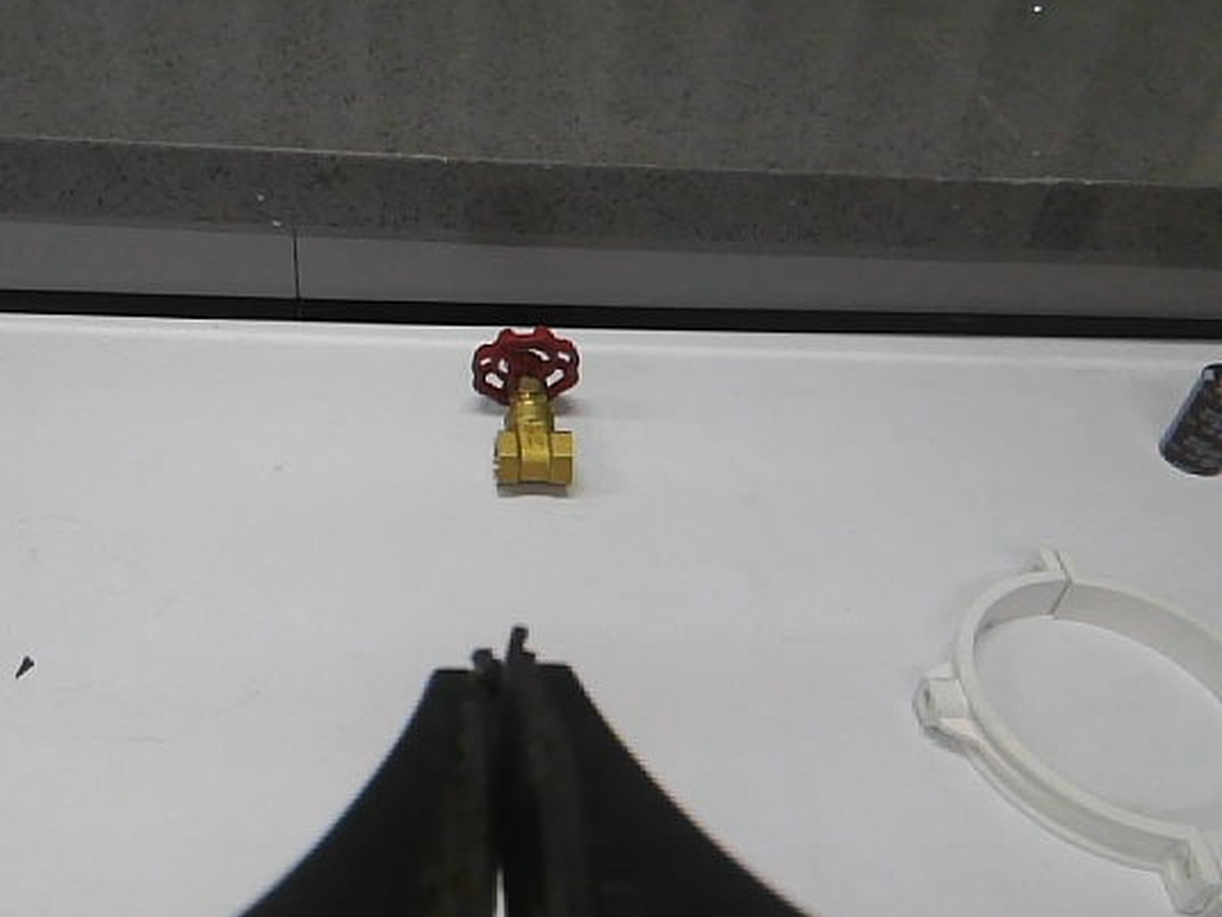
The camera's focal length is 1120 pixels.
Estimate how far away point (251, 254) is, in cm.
57.6
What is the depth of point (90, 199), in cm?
55.0
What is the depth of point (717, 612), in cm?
45.9
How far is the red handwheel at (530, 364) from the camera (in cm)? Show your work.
Physical span ≈ 5.0 cm
Edge pixels: (472, 368), (577, 361)
Apparent span = √((577 − 472)² + (368 − 361)²) = 105 px
Depth = focal length × physical span ÷ apparent span = 1120 × 5.0 ÷ 105 = 53.3 cm
